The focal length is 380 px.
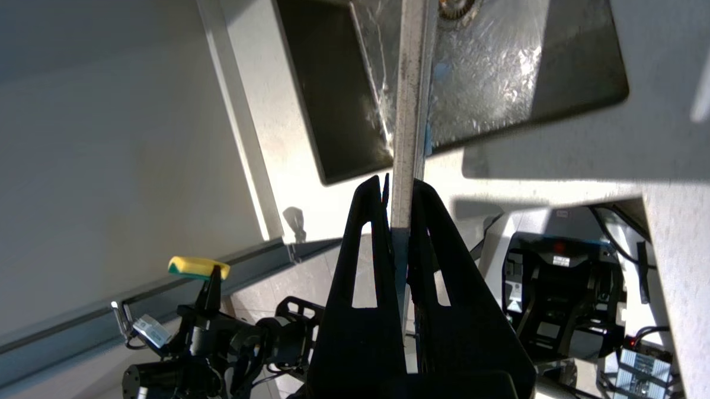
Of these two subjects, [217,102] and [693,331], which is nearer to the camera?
[693,331]

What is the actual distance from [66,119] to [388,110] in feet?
2.009

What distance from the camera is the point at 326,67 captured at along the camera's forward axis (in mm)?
834

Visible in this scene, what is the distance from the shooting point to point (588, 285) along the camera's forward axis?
1155 mm

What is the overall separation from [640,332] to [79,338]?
127.6cm

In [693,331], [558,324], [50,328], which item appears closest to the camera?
[693,331]

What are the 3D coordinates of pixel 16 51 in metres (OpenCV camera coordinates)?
(-0.528, -0.231, 0.596)

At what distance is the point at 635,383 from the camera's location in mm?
979

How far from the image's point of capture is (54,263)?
0.598m

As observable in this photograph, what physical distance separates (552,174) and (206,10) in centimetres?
77.3

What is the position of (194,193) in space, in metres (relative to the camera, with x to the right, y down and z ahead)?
(-0.326, -0.011, 0.773)

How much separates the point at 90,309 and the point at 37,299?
0.073 m

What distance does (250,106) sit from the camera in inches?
32.47

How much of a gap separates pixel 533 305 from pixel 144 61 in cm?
121.6

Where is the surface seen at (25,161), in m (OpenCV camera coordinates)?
(-0.511, -0.059, 0.590)

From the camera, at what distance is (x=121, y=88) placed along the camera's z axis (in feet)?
2.287

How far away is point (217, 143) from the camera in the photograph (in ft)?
2.721

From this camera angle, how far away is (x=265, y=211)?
2.738 feet

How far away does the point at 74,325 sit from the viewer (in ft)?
1.999

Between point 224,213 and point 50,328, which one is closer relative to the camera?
point 50,328

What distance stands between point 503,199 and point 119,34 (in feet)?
2.414

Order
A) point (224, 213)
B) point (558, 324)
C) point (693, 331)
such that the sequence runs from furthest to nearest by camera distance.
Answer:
point (558, 324)
point (224, 213)
point (693, 331)
